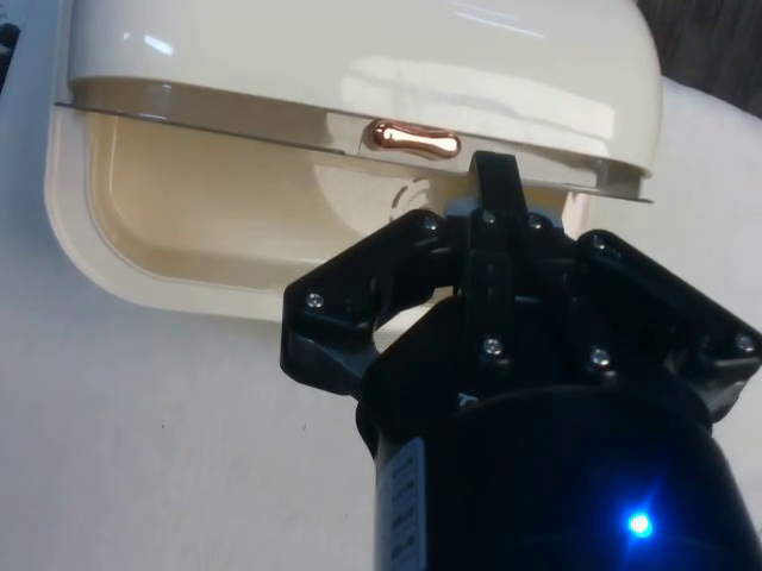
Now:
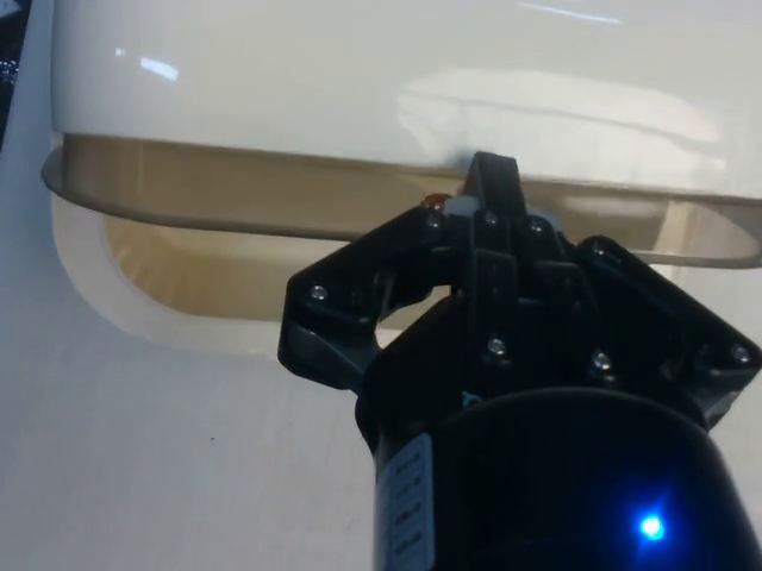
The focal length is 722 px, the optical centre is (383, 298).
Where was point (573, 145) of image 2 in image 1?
[485, 112]
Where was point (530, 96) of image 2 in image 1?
[452, 72]
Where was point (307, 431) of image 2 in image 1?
[255, 421]
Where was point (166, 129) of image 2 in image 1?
[171, 73]
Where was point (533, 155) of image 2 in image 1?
[455, 117]
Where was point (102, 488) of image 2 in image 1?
[55, 473]
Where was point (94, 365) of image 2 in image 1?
[57, 351]
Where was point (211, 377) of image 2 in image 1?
[166, 367]
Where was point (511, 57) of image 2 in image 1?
[438, 41]
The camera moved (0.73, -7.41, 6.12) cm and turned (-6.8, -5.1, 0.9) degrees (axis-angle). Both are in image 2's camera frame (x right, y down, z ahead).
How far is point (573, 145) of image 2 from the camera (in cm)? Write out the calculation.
Match in image 1: (485, 112)
Lens distortion: small
Without the rotation = (485, 112) rotated by (6.8, 5.1, -0.9) degrees = (553, 11)
Parallax in y = 11 - 145 = -134 px
Pixels from centre = 11 - 298 = -287 px
Depth = (focal length · move down - pixels from centre · move ahead) / parallax = (722 · (-7.41) - (-287) · 6.12) / (-134) = (-5350.02 - (-1756.44)) / (-134) = -3593.58 / (-134) = 26.8 cm
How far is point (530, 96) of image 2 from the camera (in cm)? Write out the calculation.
Match in image 1: (452, 72)
Lens distortion: small
Without the rotation = (452, 72) rotated by (6.8, 5.1, -0.9) degrees = (518, -32)
Parallax in y = -32 - 96 = -128 px
Pixels from centre = -32 - 298 = -330 px
Depth = (focal length · move down - pixels from centre · move ahead) / parallax = (722 · (-7.41) - (-330) · 6.12) / (-128) = (-5350.02 - (-2019.6)) / (-128) = -3330.42 / (-128) = 26.0 cm
